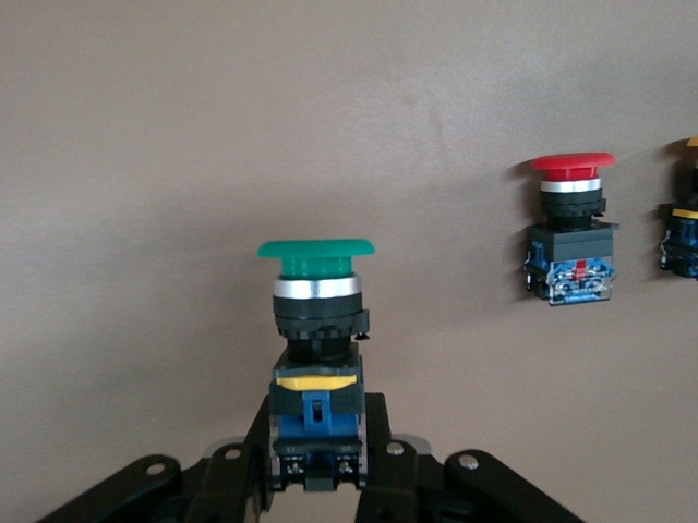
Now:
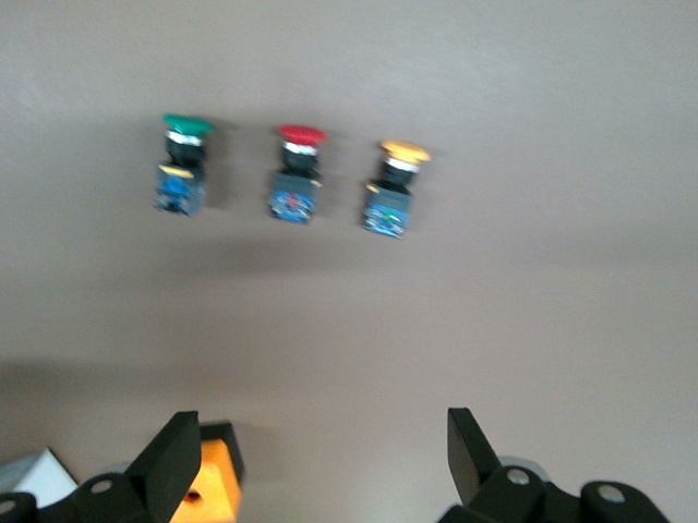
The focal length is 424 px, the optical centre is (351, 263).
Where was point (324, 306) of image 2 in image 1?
[622, 416]
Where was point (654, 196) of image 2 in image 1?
out of view
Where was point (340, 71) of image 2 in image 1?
[595, 57]
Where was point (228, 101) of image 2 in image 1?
[435, 151]
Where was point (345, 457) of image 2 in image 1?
out of view
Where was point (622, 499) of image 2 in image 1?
on the gripper
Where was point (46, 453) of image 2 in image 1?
out of view
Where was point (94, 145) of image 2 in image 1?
[246, 273]
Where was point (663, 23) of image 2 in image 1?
out of view
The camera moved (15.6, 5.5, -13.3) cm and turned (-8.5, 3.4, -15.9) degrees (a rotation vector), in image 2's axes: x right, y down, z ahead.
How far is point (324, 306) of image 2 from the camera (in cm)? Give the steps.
In image 1: (622, 416)
Lens distortion: small
With the camera's turn undone = (622, 416) rotated by (8.5, -3.4, 15.9) degrees = (536, 404)
Shift in x = 536 − 324 = 212 px
Pixels from centre = 536 − 351 = 185 px
Depth = (focal length × move right − pixels from centre × move ahead) ÷ shift = (424 × 15.6 − 185 × (-13.3)) ÷ 212 = (6614.4 − (-2460.5)) ÷ 212 = 9074.9 ÷ 212 = 42.8 cm
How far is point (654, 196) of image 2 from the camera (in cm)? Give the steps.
In image 1: out of view, so can't triangulate
Estimated depth ≈ 39.5 cm
